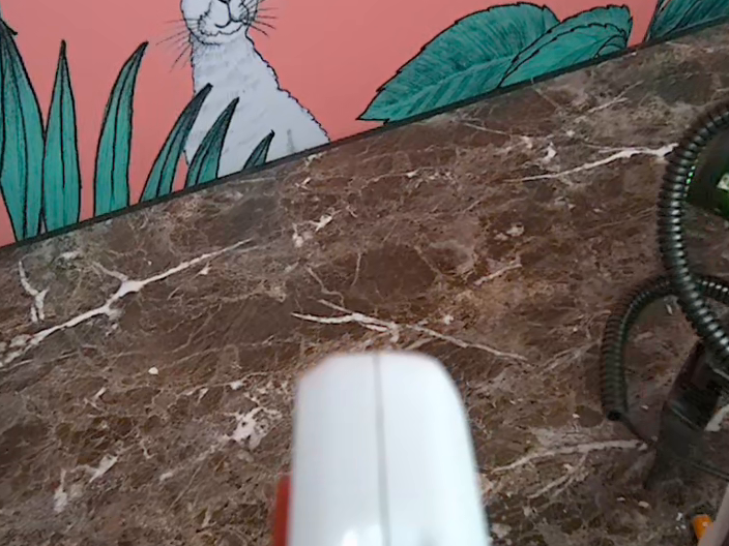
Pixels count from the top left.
Which one is deeper in the image, the surface at [175, 448] or the surface at [532, 145]?
=> the surface at [532, 145]
The surface at [584, 67] and the surface at [59, 442]: which is further from the camera?
=> the surface at [584, 67]
what is distance of the surface at [541, 279] to the camera
=> 532 mm
How far into the scene is the surface at [268, 100], counting from the camera?
=> 648 mm
Quick one: depth of the surface at [488, 94]?
=> 723 mm
